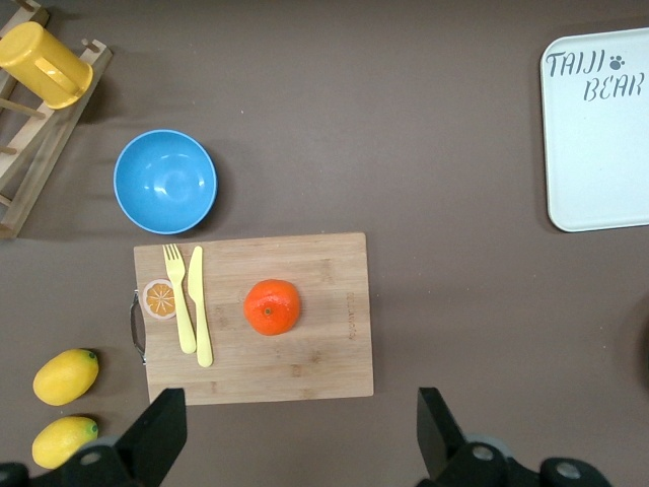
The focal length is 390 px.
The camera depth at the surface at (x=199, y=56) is 0.55 meters.
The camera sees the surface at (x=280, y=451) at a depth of 0.59 meters.
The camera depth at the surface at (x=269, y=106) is 0.55 meters.
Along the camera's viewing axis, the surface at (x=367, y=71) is 0.55 meters out.
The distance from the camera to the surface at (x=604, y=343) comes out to 0.57 meters.
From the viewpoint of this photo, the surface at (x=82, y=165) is 0.56 meters away.
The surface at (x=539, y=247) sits 0.56 meters from the camera.
